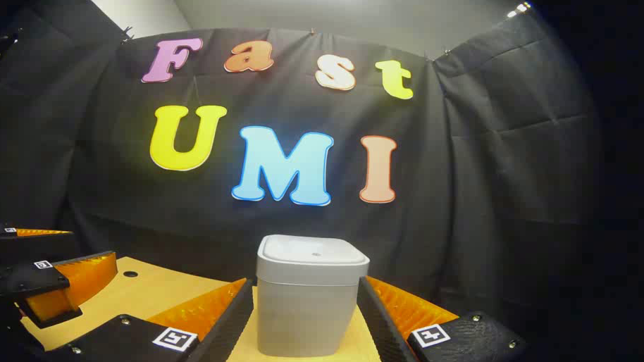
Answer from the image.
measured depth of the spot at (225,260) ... 70cm
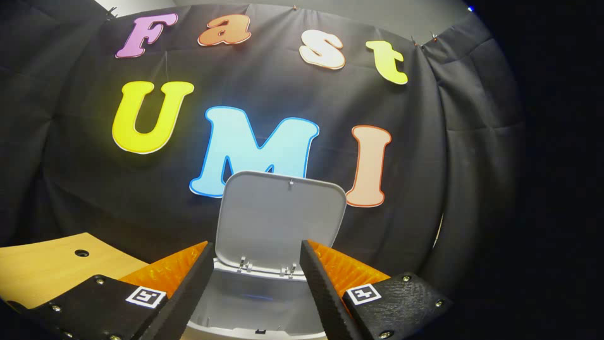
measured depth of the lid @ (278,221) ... 31cm
